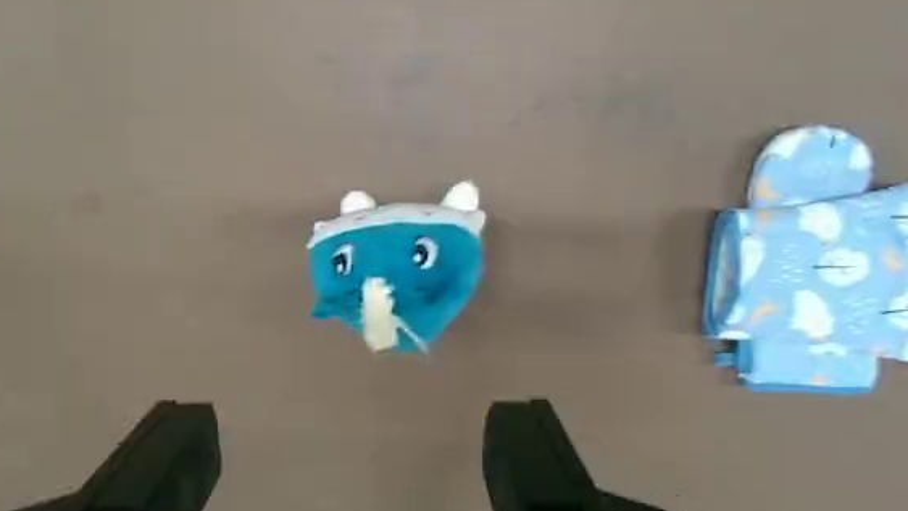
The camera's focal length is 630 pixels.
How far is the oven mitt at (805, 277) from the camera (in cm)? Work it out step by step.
Real size ≈ 25.9 cm
Edges: (805, 128), (805, 389)
Apparent size = 389 − 128 = 261 px
Distance from the camera = focal length × real size / apparent size = 630 × 25.9 / 261 = 62.5 cm
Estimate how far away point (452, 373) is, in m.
0.654
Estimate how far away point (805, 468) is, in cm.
65.1
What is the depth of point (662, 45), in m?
0.587
